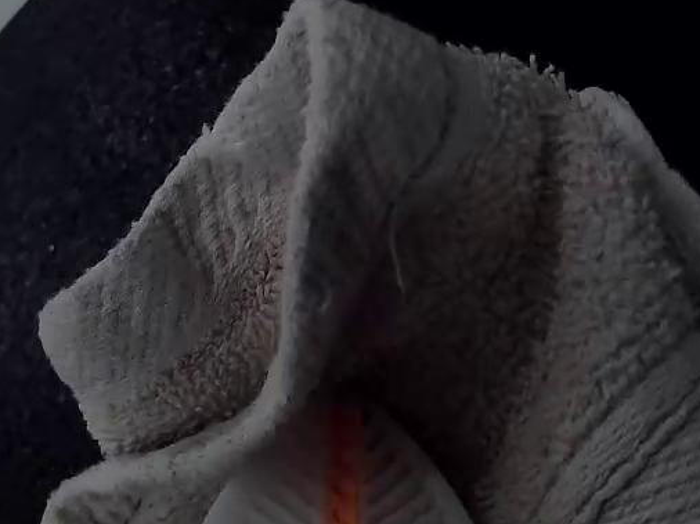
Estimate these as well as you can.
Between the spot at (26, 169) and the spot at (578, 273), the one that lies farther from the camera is the spot at (26, 169).
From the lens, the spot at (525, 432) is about 110 mm away.
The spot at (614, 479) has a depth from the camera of 98 mm.
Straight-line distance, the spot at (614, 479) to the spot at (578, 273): 30 mm.
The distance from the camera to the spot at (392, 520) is 107 mm.
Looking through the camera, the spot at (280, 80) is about 107 mm away.
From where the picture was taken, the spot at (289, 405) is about 111 mm away.
